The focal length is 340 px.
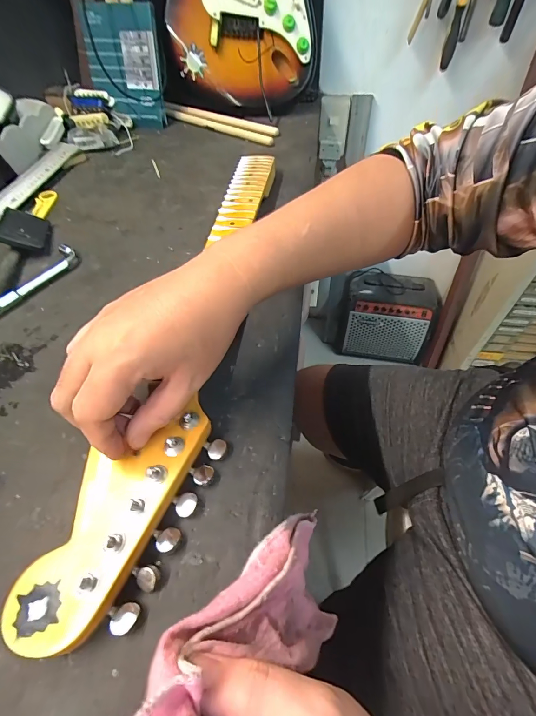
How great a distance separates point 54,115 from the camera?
646 millimetres

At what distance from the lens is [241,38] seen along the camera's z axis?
68.8cm

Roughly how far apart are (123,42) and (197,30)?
14.1 centimetres

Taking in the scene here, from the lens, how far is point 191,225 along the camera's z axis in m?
0.501

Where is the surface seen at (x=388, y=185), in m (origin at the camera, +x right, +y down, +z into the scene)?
(0.110, -0.154, 0.306)

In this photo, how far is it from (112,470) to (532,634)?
1.207ft

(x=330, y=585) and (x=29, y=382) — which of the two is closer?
(x=29, y=382)

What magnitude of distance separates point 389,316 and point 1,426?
3.594 ft

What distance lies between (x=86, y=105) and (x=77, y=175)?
0.167 meters

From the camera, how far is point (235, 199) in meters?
0.488

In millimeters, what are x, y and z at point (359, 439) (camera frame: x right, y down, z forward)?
(151, 136, 544)

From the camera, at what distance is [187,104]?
29.92 inches

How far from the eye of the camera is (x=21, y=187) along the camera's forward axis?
0.535m

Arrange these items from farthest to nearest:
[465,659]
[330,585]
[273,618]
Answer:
[330,585], [465,659], [273,618]

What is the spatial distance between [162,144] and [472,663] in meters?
0.899

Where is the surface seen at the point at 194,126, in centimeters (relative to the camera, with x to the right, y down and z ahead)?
(-15.4, -48.5, 73.7)

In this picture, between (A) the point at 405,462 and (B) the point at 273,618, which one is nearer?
(B) the point at 273,618

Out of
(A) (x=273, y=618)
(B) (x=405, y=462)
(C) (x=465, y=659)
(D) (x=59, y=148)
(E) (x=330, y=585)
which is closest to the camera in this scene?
(A) (x=273, y=618)

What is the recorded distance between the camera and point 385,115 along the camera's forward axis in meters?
0.909

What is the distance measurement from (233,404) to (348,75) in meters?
1.069

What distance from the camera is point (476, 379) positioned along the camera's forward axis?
50.8 cm

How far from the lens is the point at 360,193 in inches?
11.65

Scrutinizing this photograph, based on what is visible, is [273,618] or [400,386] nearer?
[273,618]
